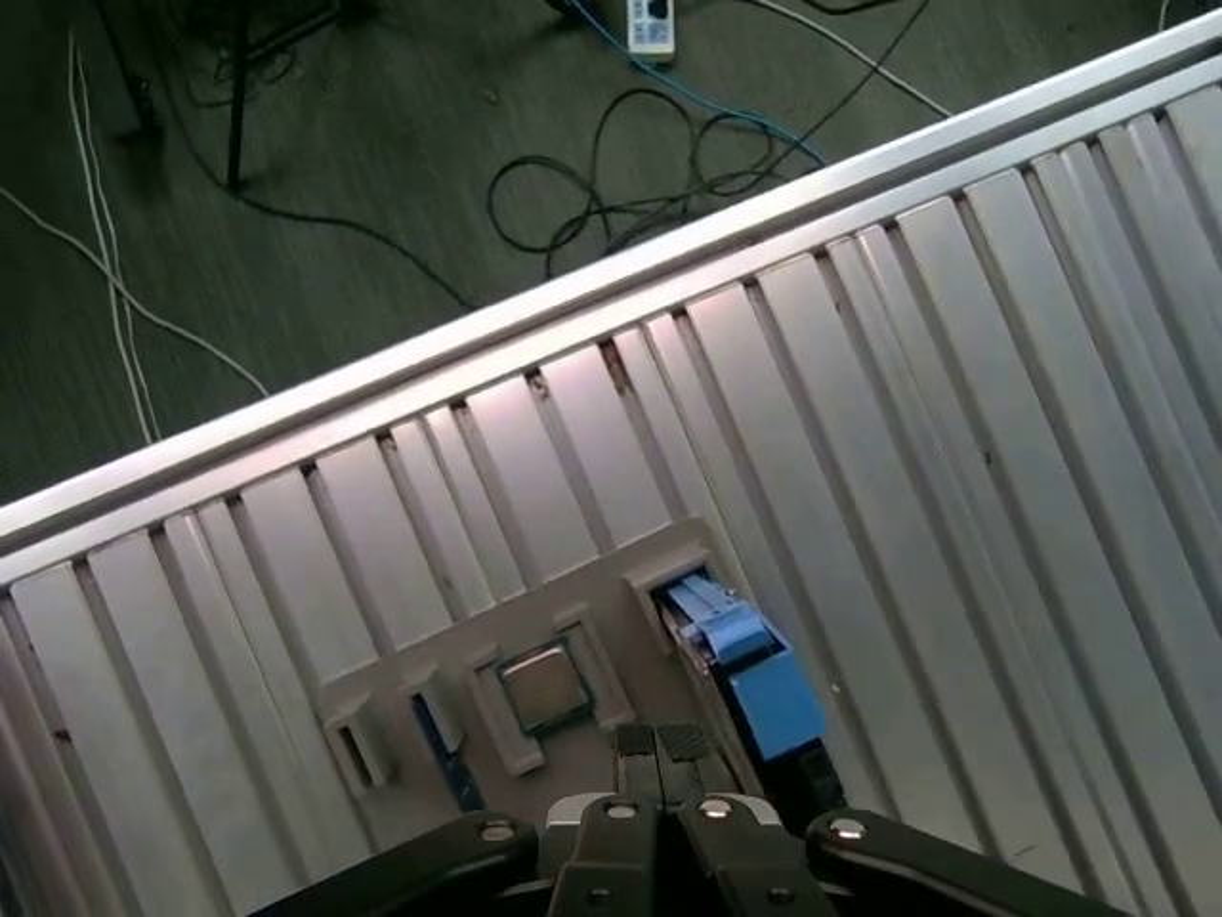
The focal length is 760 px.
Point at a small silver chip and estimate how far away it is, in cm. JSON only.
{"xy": [545, 686], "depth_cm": 35.4}
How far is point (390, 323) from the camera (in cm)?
120.5
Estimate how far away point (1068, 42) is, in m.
1.288
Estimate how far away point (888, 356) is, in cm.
38.9
